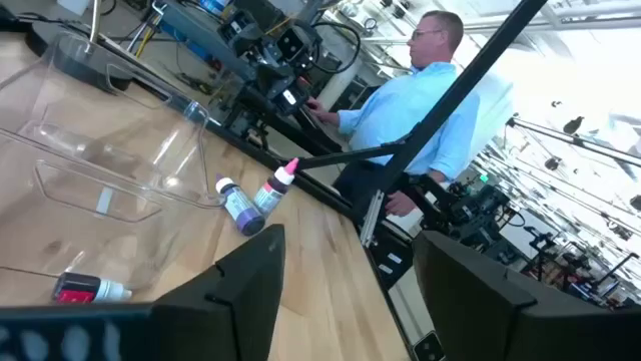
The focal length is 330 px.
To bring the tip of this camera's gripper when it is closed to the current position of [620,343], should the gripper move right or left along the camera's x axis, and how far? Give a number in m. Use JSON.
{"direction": "right", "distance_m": 0.028}

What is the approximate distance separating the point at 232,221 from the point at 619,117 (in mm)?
4373

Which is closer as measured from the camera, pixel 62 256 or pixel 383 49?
pixel 62 256

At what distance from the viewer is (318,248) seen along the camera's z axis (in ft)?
1.877

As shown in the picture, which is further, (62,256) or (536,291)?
(62,256)

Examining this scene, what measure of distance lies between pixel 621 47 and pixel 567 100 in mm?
770

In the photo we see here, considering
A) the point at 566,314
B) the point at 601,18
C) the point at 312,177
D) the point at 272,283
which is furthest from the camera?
the point at 601,18

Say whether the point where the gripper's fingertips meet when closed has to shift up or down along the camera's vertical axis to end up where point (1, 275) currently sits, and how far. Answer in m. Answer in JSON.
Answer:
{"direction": "down", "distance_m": 0.038}

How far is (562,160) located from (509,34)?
12.164 ft

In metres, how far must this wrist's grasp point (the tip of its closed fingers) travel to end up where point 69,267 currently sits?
0.220

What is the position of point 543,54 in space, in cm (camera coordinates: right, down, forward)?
(247.8, -146.4, 361.2)

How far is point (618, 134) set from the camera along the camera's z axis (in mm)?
3356

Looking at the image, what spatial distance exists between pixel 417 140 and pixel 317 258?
409 millimetres

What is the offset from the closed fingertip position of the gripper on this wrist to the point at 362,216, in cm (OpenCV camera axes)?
(8.8, 6.0, 71.0)

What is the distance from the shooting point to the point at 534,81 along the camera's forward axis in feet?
12.088

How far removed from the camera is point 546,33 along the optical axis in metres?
3.434

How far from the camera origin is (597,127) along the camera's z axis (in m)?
3.474

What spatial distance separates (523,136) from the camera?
3.830 metres

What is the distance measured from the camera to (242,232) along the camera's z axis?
1.413 ft

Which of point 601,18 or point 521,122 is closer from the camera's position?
point 601,18

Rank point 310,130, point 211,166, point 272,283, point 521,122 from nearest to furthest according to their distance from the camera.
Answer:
point 272,283
point 211,166
point 310,130
point 521,122

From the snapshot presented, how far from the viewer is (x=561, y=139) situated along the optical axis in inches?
142.42

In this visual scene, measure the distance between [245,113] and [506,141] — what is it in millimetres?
4021

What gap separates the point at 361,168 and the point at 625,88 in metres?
3.659

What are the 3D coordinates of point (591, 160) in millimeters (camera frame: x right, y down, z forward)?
(2918, -259, 3489)

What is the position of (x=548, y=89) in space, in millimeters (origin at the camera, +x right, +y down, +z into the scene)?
(2560, -1080, 3650)

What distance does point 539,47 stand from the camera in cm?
361.7
